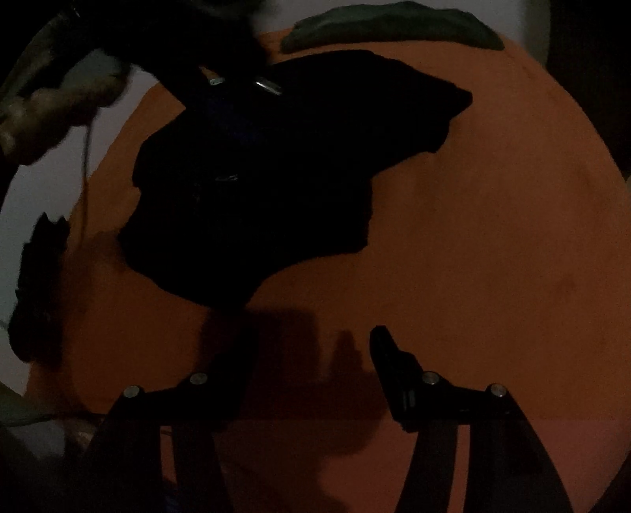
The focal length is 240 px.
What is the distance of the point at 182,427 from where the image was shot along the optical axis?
0.052 meters

